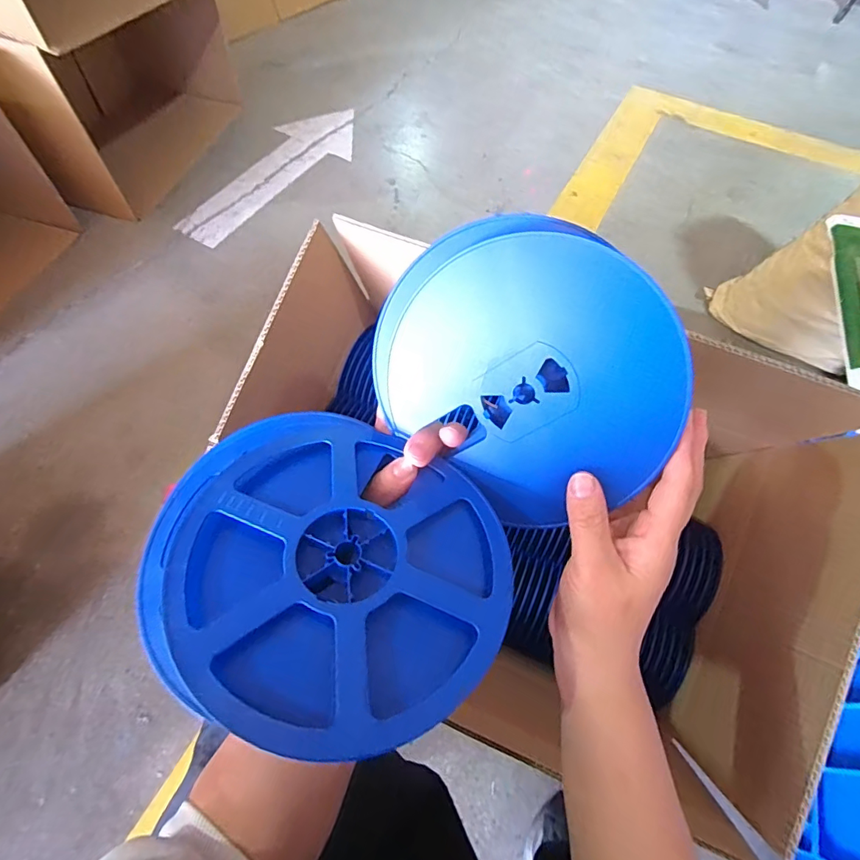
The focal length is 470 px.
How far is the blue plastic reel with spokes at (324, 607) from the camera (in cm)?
25.2
